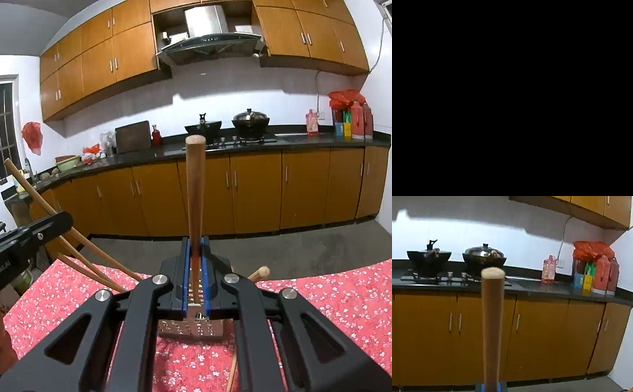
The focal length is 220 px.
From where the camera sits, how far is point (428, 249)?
1366mm

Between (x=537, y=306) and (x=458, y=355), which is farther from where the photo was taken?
(x=537, y=306)

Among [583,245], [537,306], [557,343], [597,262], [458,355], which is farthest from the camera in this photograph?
[583,245]

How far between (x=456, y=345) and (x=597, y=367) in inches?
51.28

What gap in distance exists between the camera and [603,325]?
1.727 m

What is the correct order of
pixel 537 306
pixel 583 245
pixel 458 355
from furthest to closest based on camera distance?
pixel 583 245, pixel 537 306, pixel 458 355

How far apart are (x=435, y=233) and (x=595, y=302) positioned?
1.374 meters

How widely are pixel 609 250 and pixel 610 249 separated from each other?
4.4 centimetres

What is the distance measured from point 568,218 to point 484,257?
107.4 centimetres

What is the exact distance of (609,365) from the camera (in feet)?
6.261

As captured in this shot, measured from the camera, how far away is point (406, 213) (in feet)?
5.064

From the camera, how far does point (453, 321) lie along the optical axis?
1287 mm

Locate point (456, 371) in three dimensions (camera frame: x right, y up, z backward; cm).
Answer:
(-37.2, -51.7, -137.7)

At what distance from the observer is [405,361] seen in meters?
1.231

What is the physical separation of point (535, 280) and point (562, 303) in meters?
0.503

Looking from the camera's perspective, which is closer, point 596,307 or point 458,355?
point 458,355

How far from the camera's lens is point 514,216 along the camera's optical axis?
6.116 ft

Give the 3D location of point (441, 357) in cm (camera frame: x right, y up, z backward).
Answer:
(-45.6, -39.6, -131.2)

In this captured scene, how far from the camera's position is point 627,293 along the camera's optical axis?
188.8 cm

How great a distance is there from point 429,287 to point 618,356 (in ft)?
5.859

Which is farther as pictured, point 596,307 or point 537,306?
point 596,307

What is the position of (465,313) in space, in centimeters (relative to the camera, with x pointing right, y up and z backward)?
(-28.1, -11.7, -130.5)
